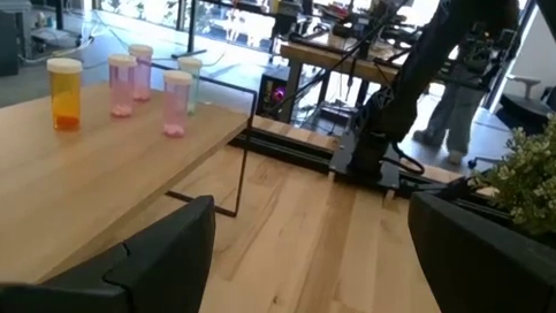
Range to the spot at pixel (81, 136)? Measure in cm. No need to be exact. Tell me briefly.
33 cm from the camera.
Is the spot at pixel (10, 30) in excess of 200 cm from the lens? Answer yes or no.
Yes.
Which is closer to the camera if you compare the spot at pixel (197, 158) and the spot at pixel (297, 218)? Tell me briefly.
The spot at pixel (197, 158) sits closer.
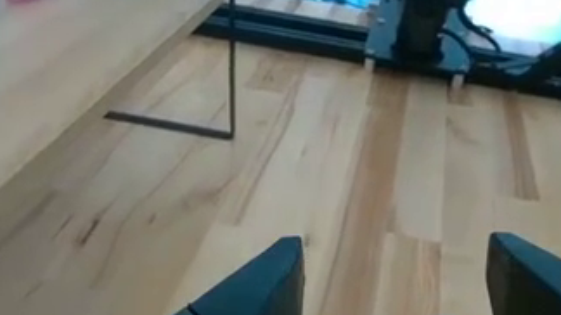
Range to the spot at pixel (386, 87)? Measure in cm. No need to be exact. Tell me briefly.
64 cm from the camera.
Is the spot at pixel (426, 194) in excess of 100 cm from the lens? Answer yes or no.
No.
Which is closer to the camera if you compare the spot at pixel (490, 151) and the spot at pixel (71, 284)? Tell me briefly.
The spot at pixel (71, 284) sits closer.
